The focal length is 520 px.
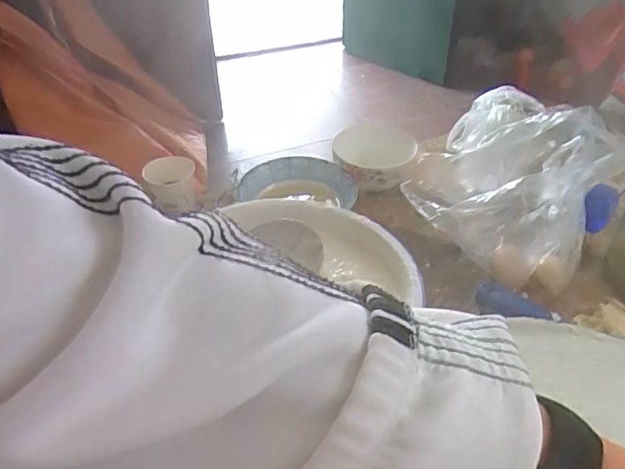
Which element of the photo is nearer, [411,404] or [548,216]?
[411,404]

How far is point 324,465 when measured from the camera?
0.577 ft

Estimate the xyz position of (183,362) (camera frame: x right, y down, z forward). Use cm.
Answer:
(-4.1, 4.1, 16.9)

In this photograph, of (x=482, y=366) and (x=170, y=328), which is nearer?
(x=170, y=328)

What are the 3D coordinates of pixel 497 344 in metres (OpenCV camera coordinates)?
(0.076, 0.045, 0.210)

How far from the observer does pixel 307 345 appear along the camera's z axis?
17.5 centimetres

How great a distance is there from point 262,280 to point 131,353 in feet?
0.166

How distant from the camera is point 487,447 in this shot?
7.21 inches

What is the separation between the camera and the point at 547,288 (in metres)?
0.663

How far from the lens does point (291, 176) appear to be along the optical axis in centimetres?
85.2

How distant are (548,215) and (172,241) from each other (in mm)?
598

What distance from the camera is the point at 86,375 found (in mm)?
160

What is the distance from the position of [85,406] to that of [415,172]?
686 millimetres

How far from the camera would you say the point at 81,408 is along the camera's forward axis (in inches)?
6.27

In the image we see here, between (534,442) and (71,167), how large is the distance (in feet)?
0.642

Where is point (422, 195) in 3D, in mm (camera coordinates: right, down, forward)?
(160, -57, 758)

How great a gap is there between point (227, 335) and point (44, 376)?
55 millimetres

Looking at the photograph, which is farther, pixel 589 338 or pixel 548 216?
pixel 548 216

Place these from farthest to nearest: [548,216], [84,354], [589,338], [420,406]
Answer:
[548,216], [589,338], [420,406], [84,354]

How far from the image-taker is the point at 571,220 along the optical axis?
66.3 cm

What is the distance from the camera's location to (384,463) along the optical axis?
0.594 ft

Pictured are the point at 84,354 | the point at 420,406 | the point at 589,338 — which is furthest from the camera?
the point at 589,338
